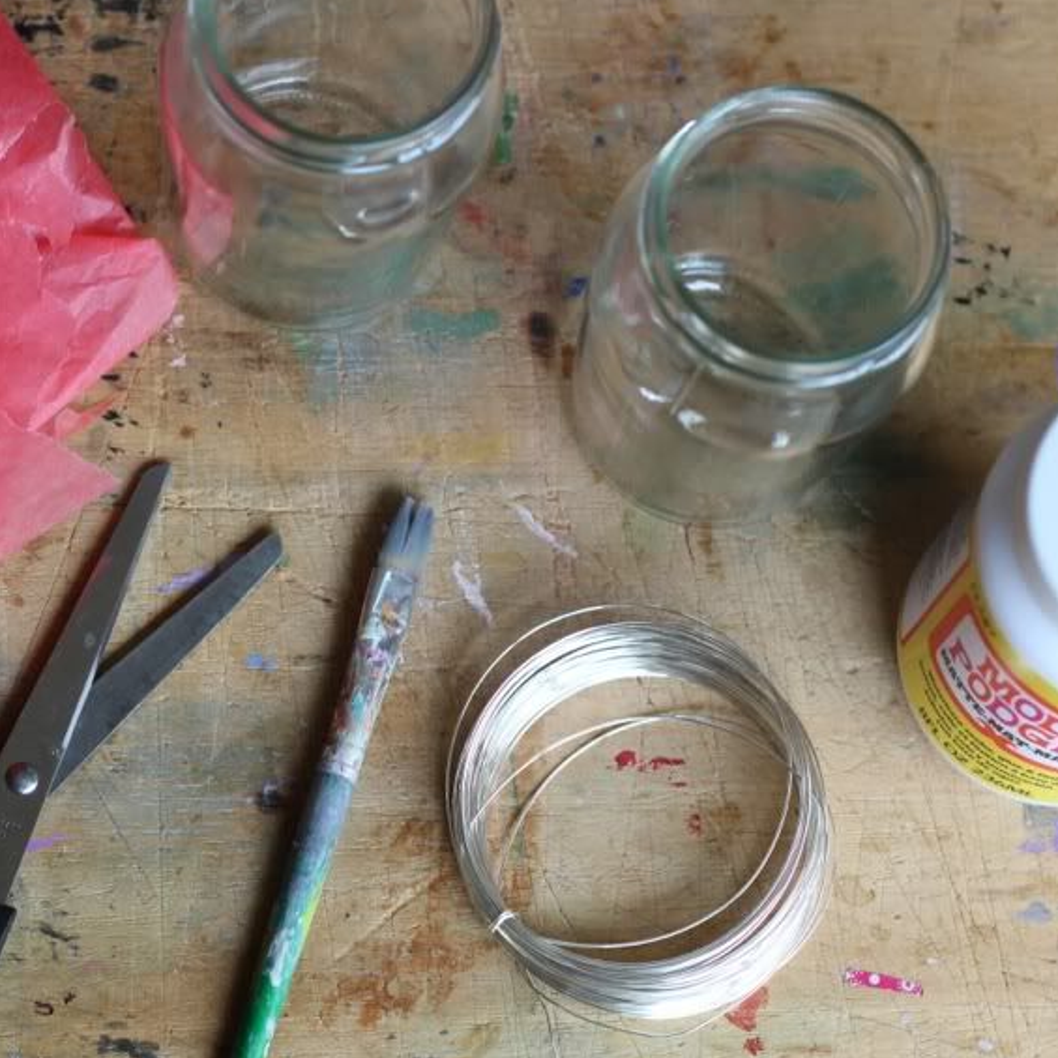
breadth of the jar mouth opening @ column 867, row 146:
6.8 cm
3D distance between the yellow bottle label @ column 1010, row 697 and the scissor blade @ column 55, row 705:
20.6 cm
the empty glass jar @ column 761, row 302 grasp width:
7.6 cm
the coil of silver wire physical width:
8.3 cm
